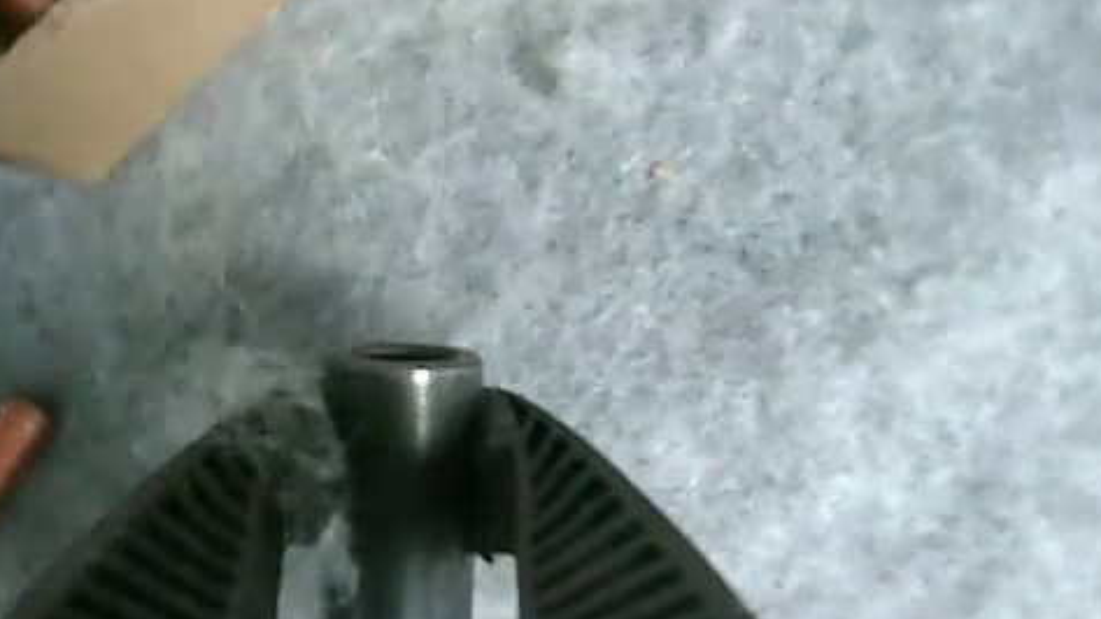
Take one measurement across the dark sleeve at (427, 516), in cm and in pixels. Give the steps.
Real span ≈ 1.5 cm
Endpoints: (344, 514), (481, 518)
Span in the image = √((481 - 344)² + (518 - 514)²) = 137 px
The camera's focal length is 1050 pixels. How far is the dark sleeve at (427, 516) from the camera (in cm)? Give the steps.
Depth = focal length × real span / span in the image = 1050 × 1.5 / 137 = 11.5 cm
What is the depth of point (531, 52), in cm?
16.2
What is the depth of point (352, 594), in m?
0.113
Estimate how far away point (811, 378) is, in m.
0.152
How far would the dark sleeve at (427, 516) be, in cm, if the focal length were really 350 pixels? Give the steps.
Depth = focal length × real span / span in the image = 350 × 1.5 / 137 = 3.8 cm
